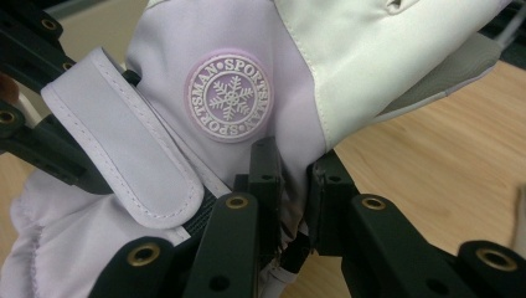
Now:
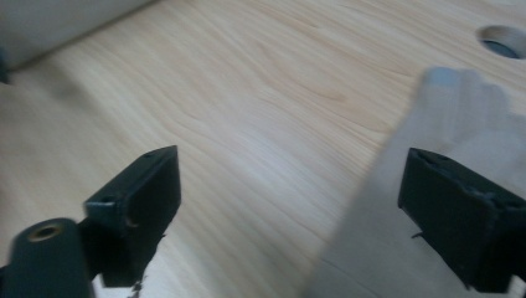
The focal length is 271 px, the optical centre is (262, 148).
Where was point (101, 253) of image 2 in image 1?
on the gripper
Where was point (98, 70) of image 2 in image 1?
hidden
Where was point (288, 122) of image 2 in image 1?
hidden
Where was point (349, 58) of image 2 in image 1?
[443, 167]
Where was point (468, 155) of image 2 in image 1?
out of view
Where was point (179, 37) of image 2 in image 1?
hidden
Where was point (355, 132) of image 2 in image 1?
hidden
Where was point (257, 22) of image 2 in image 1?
hidden
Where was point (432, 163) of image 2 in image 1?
on the gripper
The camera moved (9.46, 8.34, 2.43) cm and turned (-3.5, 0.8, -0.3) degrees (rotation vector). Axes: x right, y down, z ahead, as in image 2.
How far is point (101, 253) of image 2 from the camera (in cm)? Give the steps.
Same point in image 1: it moves with the camera, so can't triangulate
Depth ≈ 6.4 cm
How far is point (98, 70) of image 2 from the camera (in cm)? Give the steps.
Same point in image 1: hidden, so can't triangulate
Depth ≈ 23.6 cm
